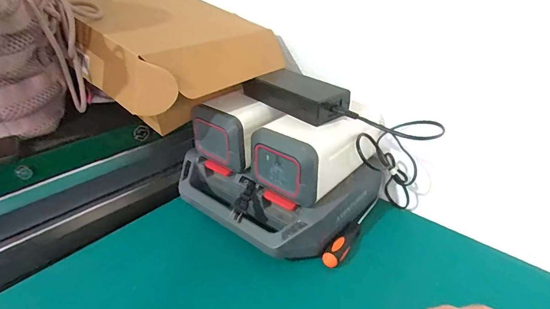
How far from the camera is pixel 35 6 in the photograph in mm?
485

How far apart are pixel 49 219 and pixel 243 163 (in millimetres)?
327

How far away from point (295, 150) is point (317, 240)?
0.13m

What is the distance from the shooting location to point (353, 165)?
0.53 metres

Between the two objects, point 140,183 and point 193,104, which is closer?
point 193,104

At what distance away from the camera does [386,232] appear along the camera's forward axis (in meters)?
0.57

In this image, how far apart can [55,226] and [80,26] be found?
32.3 cm

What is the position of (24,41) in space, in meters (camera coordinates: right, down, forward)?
(-0.342, -0.154, 0.488)

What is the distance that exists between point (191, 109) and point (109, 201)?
9.51 inches

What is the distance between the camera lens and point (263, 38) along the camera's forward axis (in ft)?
1.94

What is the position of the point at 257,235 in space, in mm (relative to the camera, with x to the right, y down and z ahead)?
(-23, 113, 482)

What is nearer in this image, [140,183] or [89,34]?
[89,34]

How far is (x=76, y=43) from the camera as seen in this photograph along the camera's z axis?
0.55 m

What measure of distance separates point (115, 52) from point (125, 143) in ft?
0.73

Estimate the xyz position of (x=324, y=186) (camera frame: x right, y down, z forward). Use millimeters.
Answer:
(68, 45, 476)

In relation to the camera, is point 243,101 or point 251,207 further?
point 243,101

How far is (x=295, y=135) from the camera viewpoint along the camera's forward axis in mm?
453

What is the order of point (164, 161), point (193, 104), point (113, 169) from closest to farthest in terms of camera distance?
point (193, 104) < point (113, 169) < point (164, 161)

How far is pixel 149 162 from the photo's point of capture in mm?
660

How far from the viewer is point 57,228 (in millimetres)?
577

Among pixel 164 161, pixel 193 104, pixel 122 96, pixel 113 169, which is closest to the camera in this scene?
pixel 122 96

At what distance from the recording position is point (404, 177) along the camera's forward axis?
1.770 feet

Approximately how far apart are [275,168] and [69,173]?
0.34m
